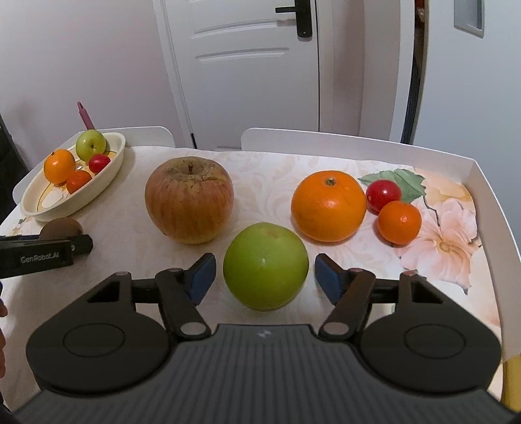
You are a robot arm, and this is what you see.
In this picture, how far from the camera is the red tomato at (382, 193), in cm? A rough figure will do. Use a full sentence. Along the camera's viewing axis, the red tomato at (382, 193) is 19 centimeters out.
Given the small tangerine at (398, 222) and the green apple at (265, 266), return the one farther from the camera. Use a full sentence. Checking the small tangerine at (398, 222) against the green apple at (265, 266), the farther from the camera turns out to be the small tangerine.
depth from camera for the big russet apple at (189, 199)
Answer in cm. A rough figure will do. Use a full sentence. In this image, the depth of the big russet apple at (189, 199) is roughly 16 centimeters.
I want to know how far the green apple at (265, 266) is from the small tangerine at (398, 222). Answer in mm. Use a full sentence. Going straight from the green apple at (265, 266) to the small tangerine at (398, 222) covers 114 millimeters.
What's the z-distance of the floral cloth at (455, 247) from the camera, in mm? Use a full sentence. The floral cloth at (455, 247) is at a depth of 162 millimeters.
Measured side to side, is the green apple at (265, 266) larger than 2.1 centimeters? yes
